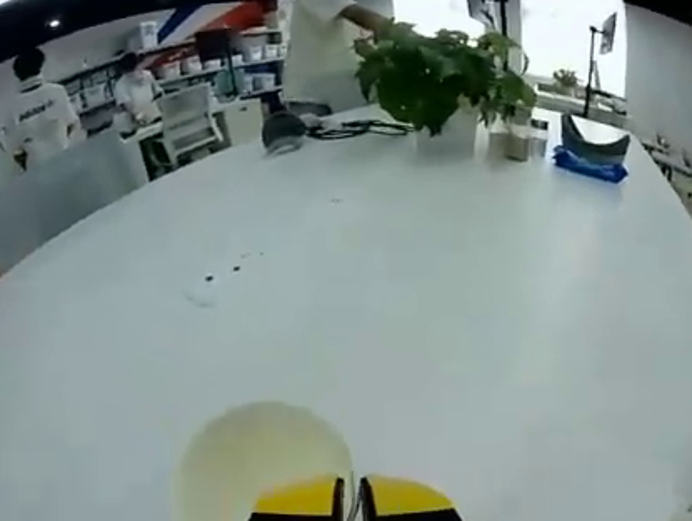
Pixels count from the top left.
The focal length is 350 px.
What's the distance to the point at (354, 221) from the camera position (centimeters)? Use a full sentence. The depth of the point at (354, 221) is 46.3cm.
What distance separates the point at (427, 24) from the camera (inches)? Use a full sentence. Seen from the camera, the point at (427, 24) lies at a depth of 187.3in.
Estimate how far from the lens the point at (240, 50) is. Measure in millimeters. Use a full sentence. In this image, the depth of the point at (240, 50) is roughly 3437mm.
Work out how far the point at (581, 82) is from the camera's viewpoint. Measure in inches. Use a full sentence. The point at (581, 82) has a depth from the camera of 119.0in.
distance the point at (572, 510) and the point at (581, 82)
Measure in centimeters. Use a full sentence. The distance from the point at (572, 510) to the point at (581, 82) is 446.4cm.
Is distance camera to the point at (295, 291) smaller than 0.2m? no
